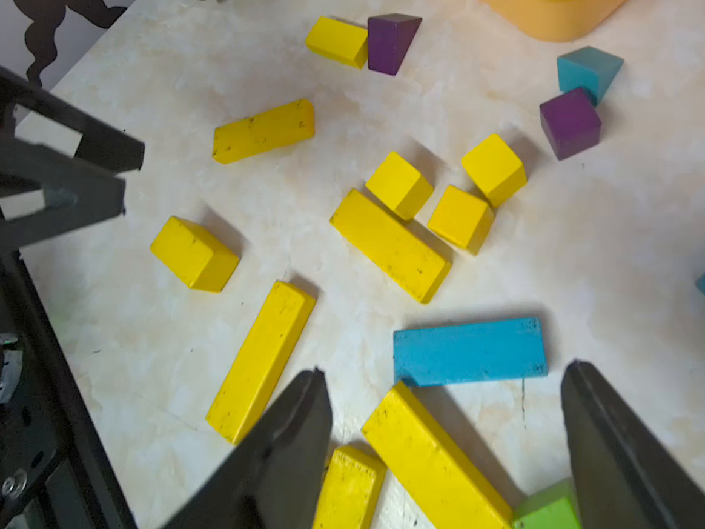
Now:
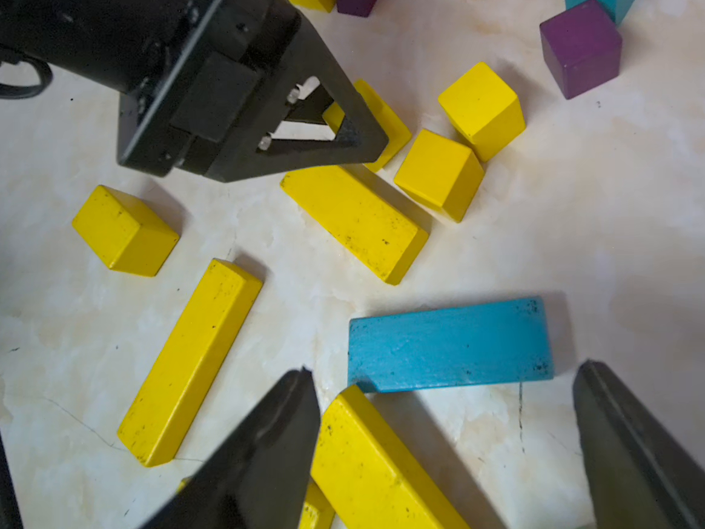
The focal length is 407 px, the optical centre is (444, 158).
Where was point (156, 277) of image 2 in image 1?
[221, 292]
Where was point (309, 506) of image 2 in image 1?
[368, 470]
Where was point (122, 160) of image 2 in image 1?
moved
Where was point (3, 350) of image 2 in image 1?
[85, 352]
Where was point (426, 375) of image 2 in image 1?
[454, 373]
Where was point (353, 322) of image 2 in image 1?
[396, 333]
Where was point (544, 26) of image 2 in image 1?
[542, 106]
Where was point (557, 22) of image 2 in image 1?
[552, 105]
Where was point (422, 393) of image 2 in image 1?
[449, 386]
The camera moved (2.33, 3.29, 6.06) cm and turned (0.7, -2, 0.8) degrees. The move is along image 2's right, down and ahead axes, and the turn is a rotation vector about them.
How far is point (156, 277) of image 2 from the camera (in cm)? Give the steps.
Match in image 1: (221, 292)
Lens distortion: small, but non-square pixels can throw off triangulation
Estimated depth: about 25.9 cm
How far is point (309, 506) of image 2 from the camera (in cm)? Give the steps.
Match in image 1: (368, 470)
Lens distortion: small, but non-square pixels can throw off triangulation
Estimated depth: about 16.9 cm
